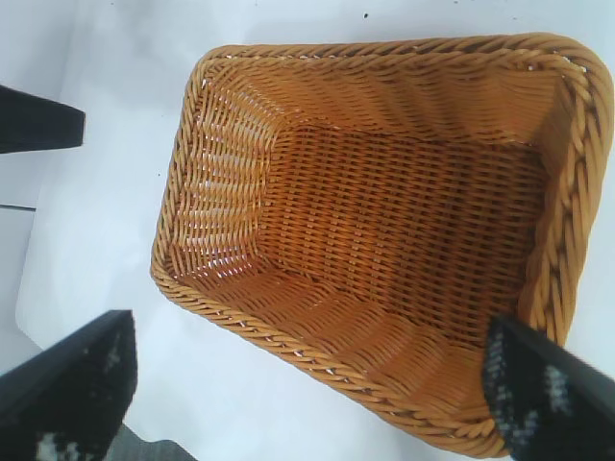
I'd like to know how much farther the spot at <72, 165> is than the spot at <227, 393> from where the camera is. Answer in centimeters.
~20 centimeters.
How much farther from the camera is the spot at <256, 365> than the spot at <400, 244> in centimeters?
~10 centimeters.
Let me know whether the spot at <519, 158> is farther from the camera than 14 centimeters.
Yes.
Depth reading at the spot at <127, 249> in centimeters?
~56 centimeters.
Estimate depth: the spot at <337, 276>. Answer in centimeters.
~36 centimeters.
What's the spatial distance between the spot at <127, 249> and the spot at <519, 158> in centimeters?
~43 centimeters.
Estimate the distance that separates the spot at <72, 165> and the spot at <400, 244>. Answer in centimeters.
~50 centimeters.
